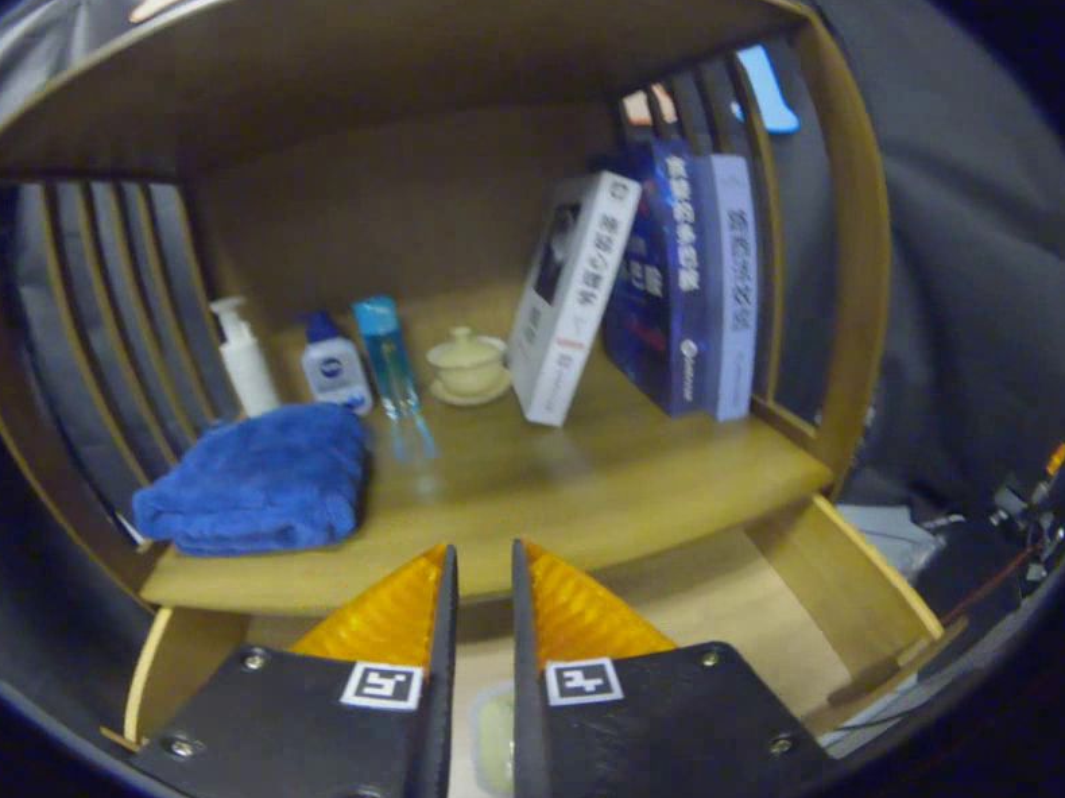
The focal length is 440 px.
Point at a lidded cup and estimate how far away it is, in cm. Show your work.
Pixel: (468, 364)
Endpoints: (431, 369), (505, 362)
Size in the image = √((505 - 431)² + (369 - 362)²) = 74 px
Actual size ≈ 7.4 cm
Depth = focal length × actual size / size in the image = 440 × 7.4 / 74 = 44.0 cm
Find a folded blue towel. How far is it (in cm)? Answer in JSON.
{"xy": [259, 479], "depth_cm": 27.2}
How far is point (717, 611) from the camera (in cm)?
27.2
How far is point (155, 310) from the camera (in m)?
0.338
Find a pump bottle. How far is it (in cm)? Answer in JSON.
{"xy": [244, 359], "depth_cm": 42.1}
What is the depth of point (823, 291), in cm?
66.4
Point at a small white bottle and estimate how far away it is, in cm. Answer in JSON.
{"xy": [336, 368], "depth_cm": 45.2}
